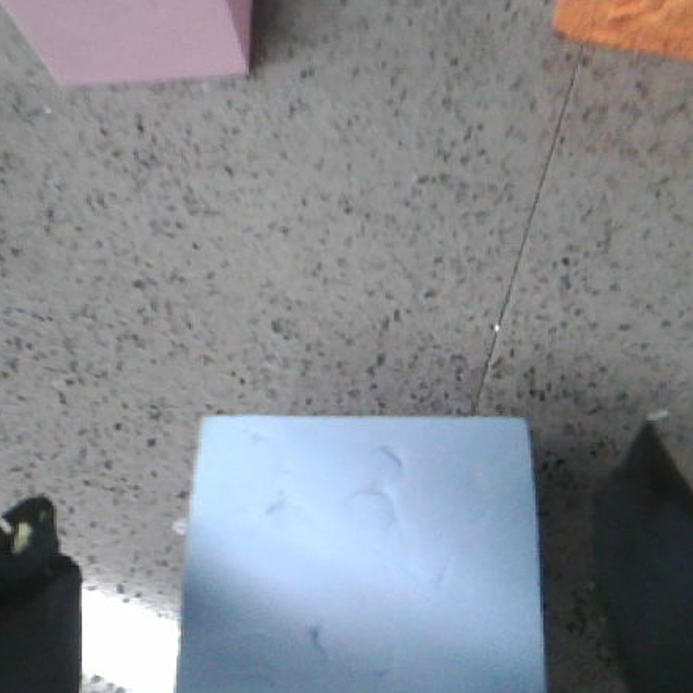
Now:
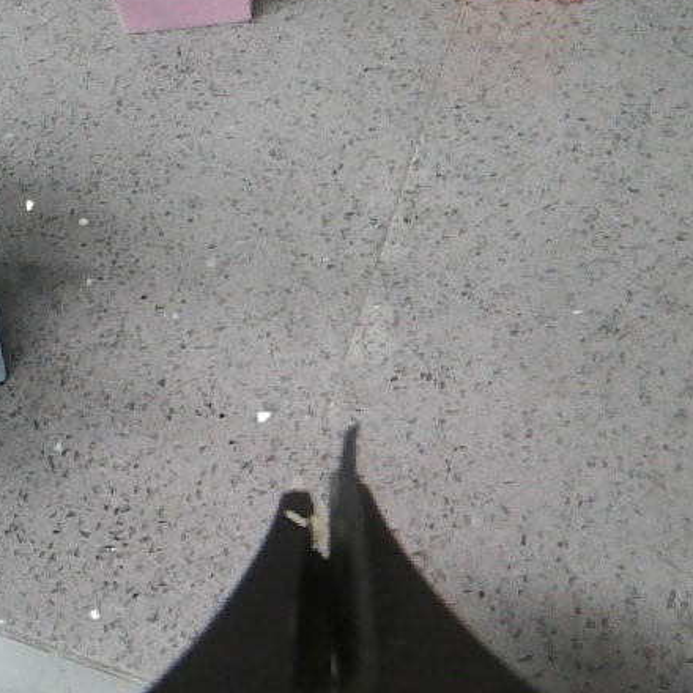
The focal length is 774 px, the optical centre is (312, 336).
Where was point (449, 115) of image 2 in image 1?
[552, 278]
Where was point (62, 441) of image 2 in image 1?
out of view
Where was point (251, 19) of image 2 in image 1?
[248, 72]
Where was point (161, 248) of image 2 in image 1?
[108, 491]
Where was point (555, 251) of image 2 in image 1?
out of view
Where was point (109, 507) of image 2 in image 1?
out of view
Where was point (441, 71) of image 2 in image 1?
[541, 192]
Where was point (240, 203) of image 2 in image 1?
hidden
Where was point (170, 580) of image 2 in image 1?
out of view
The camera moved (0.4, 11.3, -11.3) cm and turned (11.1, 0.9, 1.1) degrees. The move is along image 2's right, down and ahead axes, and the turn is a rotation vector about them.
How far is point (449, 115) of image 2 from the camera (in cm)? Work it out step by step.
In image 1: (552, 278)
Lens distortion: small
With the camera's turn undone = (552, 278) rotated by (-11.1, -0.9, -1.1) degrees = (540, 424)
Parallax in y = 424 - 115 = 309 px
Pixels from centre = 424 - 336 = 88 px
Depth = (focal length * move down - pixels from centre * move ahead) / parallax = (774 * 11.3 - 88 * (-11.3)) / 309 = (8746.2 - (-994.4)) / 309 = 9740.6 / 309 = 31.5 cm
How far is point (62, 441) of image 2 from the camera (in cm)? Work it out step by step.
In image 1: out of view, so can't triangulate
Estimated depth: about 26.5 cm
